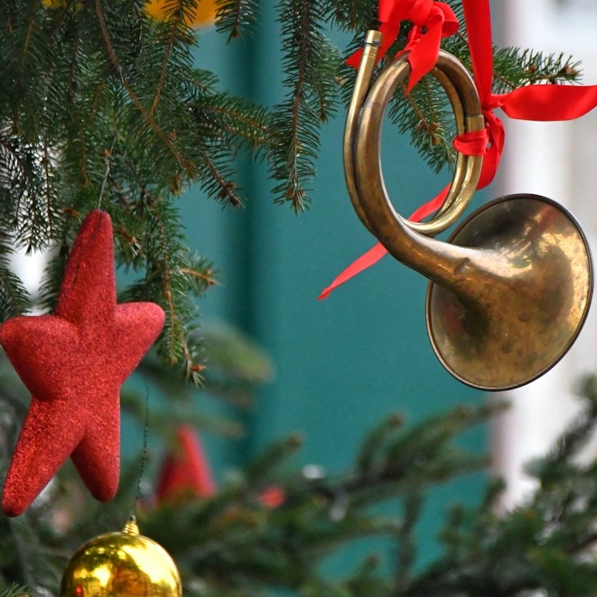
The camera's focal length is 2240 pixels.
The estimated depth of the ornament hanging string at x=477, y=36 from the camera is 98.5 cm.
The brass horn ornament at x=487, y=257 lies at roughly 98.2 cm from the camera.
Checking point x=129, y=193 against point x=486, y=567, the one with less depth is point x=129, y=193.
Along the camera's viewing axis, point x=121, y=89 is 102.9 cm out.
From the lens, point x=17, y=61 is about 102.3 cm away.
